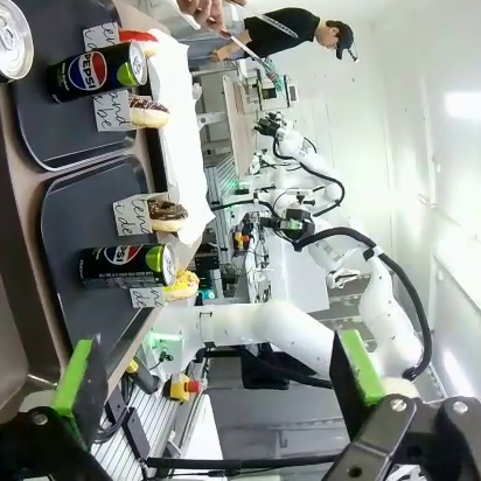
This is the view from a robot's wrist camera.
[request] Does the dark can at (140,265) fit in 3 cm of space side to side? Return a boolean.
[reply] False
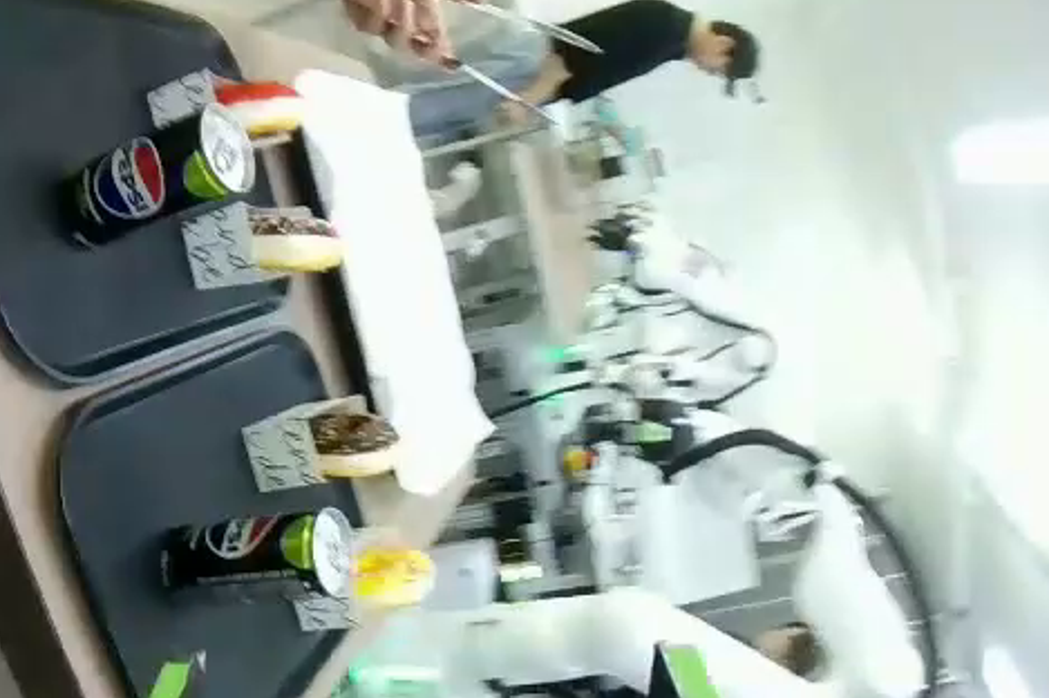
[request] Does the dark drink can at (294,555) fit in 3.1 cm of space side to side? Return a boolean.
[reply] False
